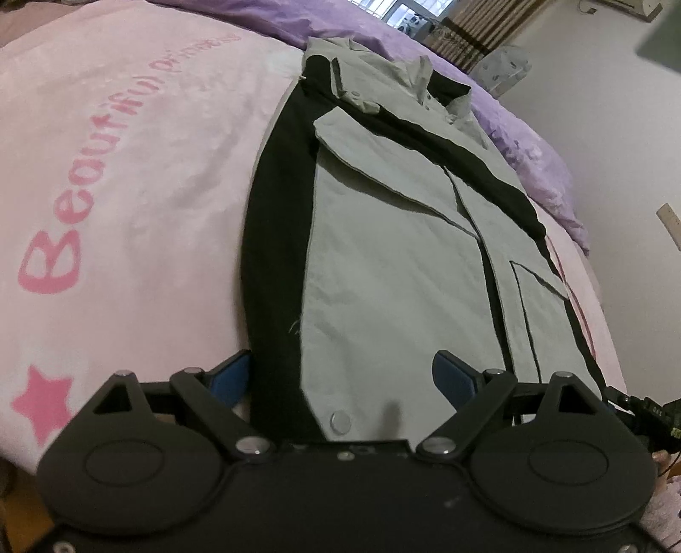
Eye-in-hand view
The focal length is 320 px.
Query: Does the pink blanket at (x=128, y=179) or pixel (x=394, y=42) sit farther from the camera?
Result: pixel (x=394, y=42)
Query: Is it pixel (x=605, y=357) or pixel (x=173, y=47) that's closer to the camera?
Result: pixel (x=173, y=47)
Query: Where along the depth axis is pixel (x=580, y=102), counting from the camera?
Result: about 142.4 cm
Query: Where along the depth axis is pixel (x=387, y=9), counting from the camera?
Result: about 270.0 cm
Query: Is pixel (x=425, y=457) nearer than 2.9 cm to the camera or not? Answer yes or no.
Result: no
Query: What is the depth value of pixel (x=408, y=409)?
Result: about 19.9 cm
